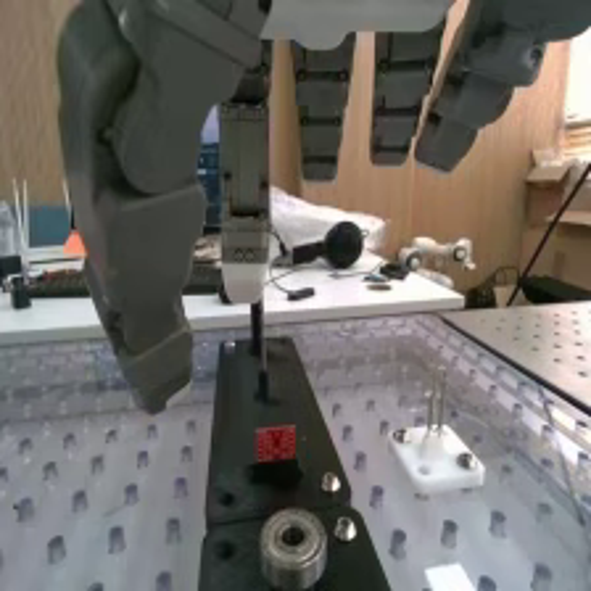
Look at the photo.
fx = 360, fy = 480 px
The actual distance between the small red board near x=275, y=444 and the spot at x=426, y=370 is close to 17 cm.
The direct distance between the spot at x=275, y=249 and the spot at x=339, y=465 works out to 102 cm.
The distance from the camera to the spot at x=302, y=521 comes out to 13 cm.
